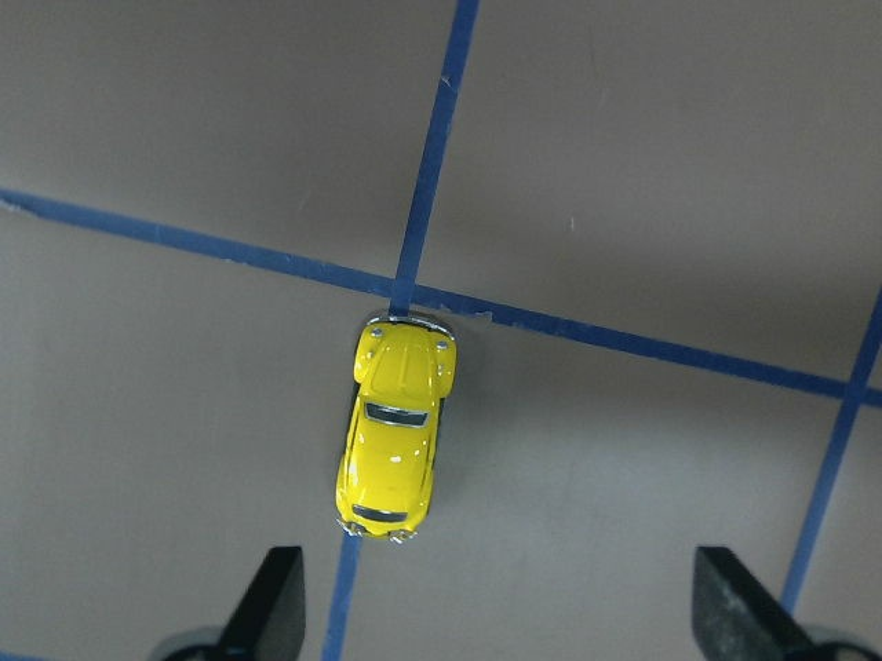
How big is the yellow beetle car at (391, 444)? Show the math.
Physical size ≈ 10.0 cm
Edge pixels: (377, 536), (412, 316)
Size in pixels = √((412 - 377)² + (536 - 316)²) = 223 px
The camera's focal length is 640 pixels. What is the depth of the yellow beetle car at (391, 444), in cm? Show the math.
Distance from the camera = focal length × physical size / size in pixels = 640 × 10.0 / 223 = 28.7 cm
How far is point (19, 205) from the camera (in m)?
0.285
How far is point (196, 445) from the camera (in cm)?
30.5
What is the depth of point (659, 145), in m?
0.288
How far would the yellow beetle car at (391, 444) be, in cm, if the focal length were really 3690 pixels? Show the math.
Distance from the camera = focal length × physical size / size in pixels = 3690 × 10.0 / 223 = 165.5 cm
